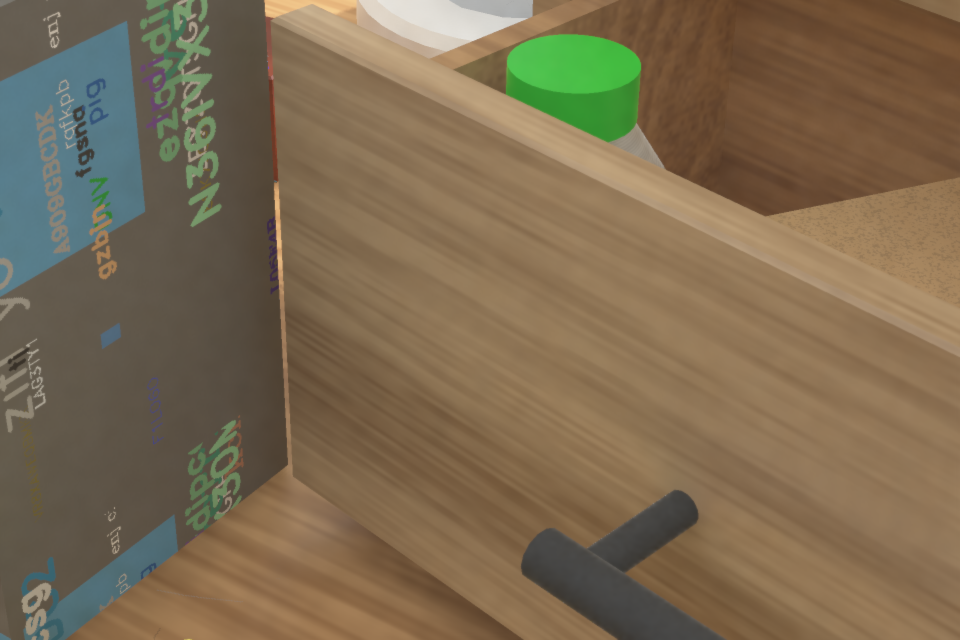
- the spot at pixel (927, 564) depth value: 32.0 cm
- the spot at pixel (925, 221) depth value: 42.7 cm
- the spot at pixel (547, 25) depth value: 45.4 cm
- the spot at pixel (105, 95) depth value: 38.7 cm
- the spot at pixel (317, 347) depth value: 43.6 cm
